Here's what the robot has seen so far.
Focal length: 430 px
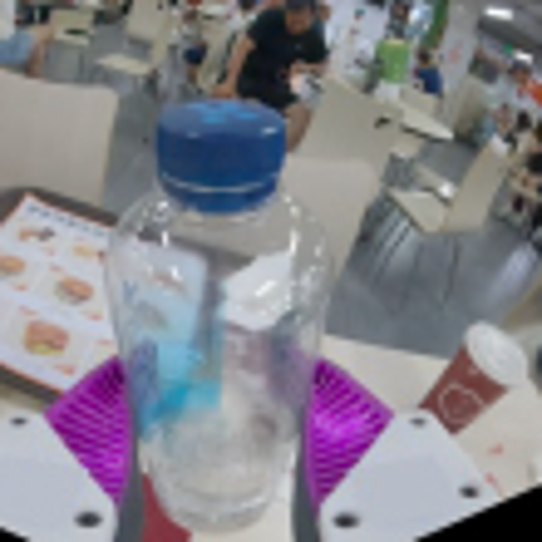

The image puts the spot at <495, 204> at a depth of 4.27 metres.
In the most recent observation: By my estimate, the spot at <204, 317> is 0.08 metres from the camera.
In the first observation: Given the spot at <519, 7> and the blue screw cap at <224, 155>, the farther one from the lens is the spot at <519, 7>.
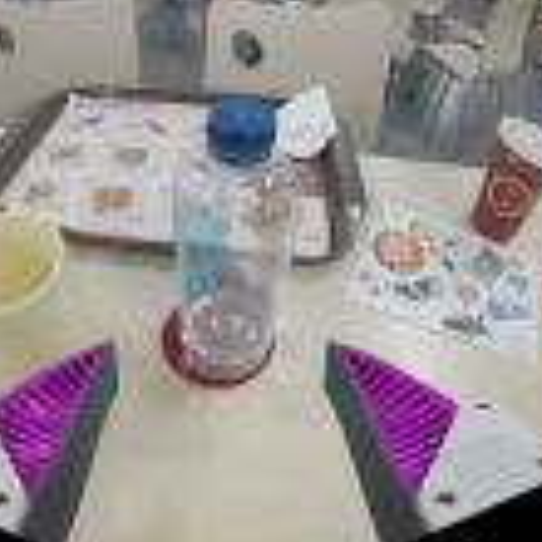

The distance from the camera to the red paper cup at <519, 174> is 0.38 metres.
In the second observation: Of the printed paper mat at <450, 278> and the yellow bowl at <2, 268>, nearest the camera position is the yellow bowl.
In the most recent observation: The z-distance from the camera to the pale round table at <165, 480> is 0.27 metres.
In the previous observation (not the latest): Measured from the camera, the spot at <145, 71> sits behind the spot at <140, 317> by 2.31 metres.
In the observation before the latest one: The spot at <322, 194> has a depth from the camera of 0.73 metres.
